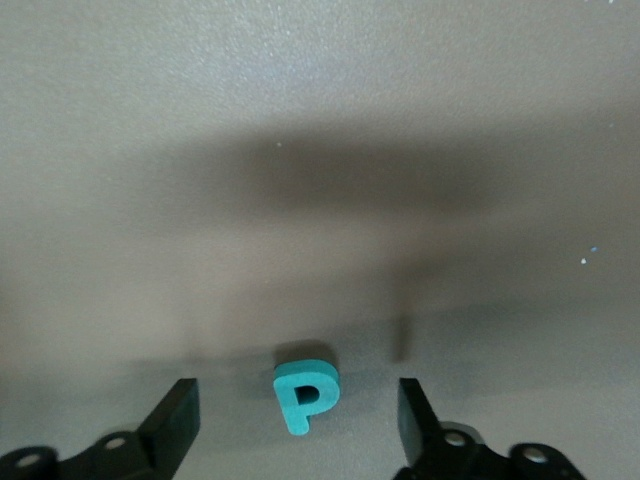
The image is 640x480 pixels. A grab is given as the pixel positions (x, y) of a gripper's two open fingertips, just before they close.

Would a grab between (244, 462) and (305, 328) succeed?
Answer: No

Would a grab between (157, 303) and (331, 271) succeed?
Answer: No

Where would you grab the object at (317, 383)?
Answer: [[248, 389], [365, 393]]

